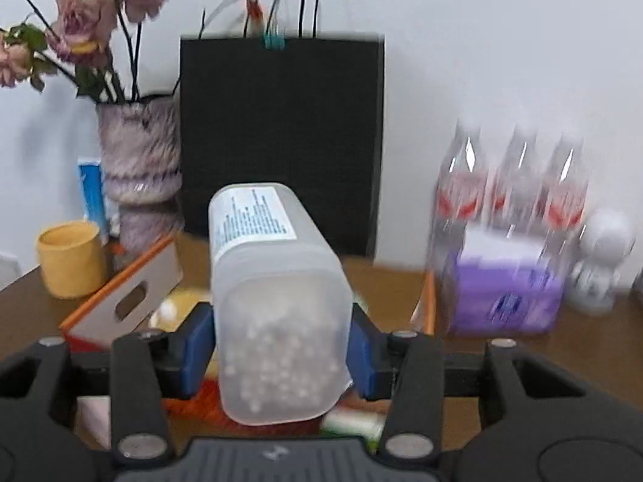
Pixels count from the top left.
[request] Suppose a depth sensor read the white plastic jar as exactly as far away as the white bottle at (516,188), and the reading for the white bottle at (516,188) was accurate. Was the reading for the white plastic jar too high or too low?
[reply] too high
[request] Suppose something hits the white bottle at (516,188) on the side next to the white plastic jar. Does the white bottle at (516,188) move left or right in the image?
[reply] right
[request] If the camera focused exactly on the white plastic jar, would the white bottle at (516,188) be blurred because it lies behind the focus or in front of the focus?
[reply] behind the focus
[request] If something is placed just right of the white bottle at (516,188) in the picture, is it on the side of the white bottle at (516,188) that faces the white plastic jar?
[reply] no
